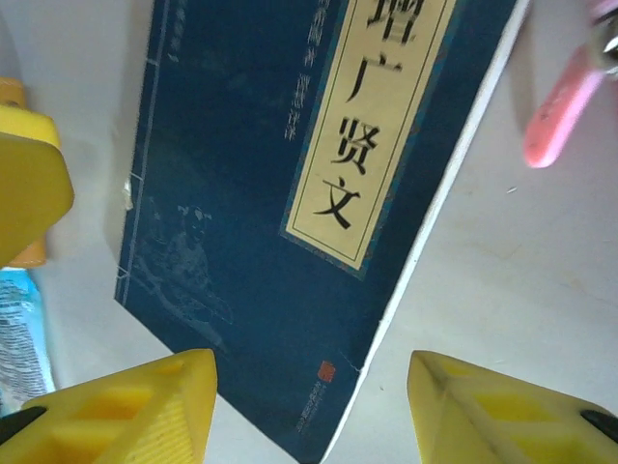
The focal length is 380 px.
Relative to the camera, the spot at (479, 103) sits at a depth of 98 mm.
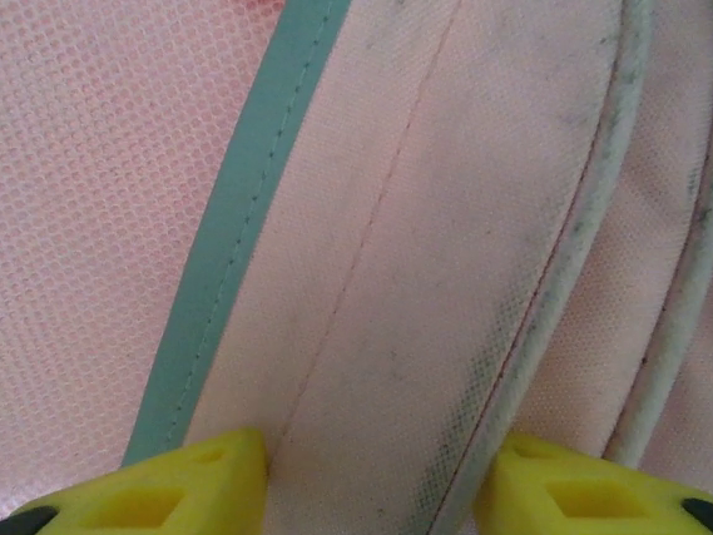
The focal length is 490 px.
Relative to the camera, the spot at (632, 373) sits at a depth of 79 mm.
